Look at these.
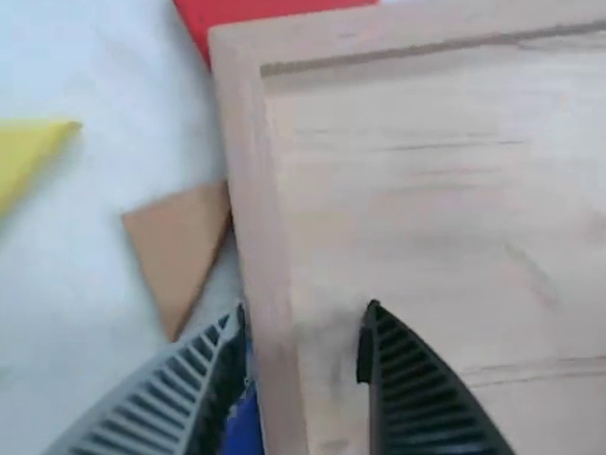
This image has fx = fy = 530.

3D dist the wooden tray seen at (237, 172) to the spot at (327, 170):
25 millimetres
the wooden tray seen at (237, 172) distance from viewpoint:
124 millimetres
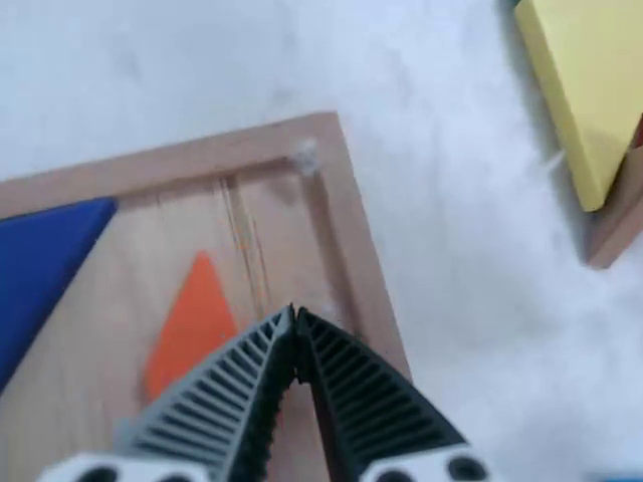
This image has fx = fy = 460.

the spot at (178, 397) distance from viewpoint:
93 millimetres
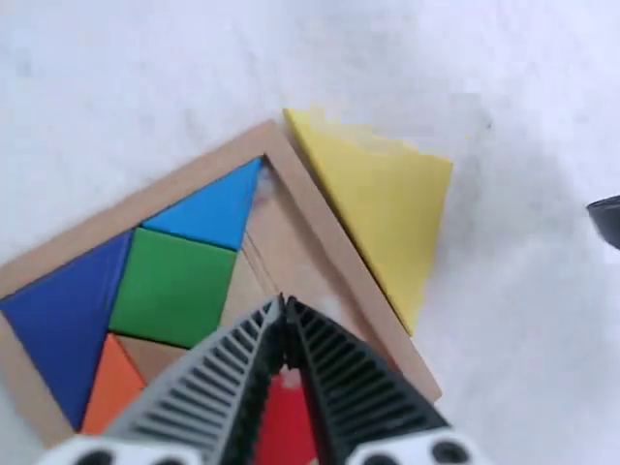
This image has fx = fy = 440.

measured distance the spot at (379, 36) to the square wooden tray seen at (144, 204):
100 millimetres
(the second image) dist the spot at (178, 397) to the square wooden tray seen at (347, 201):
60 millimetres
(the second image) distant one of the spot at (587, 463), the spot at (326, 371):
the spot at (587, 463)
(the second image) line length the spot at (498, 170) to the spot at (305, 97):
55 millimetres
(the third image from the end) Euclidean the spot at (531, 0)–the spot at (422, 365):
84 millimetres
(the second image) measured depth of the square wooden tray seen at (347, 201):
118 millimetres
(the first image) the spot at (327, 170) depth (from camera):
136 millimetres
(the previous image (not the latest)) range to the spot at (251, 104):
118 millimetres
